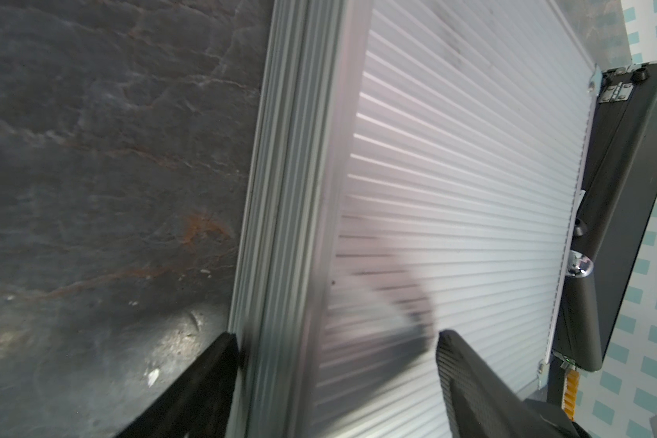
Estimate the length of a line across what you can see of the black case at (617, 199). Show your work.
Physical size ≈ 33.3 cm
Endpoints: (587, 370), (641, 65)
Size in pixels = √((641 − 587)² + (370 − 65)²) = 310 px
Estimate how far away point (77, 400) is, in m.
0.092
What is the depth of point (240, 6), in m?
0.106
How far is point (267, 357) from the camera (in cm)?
9.3
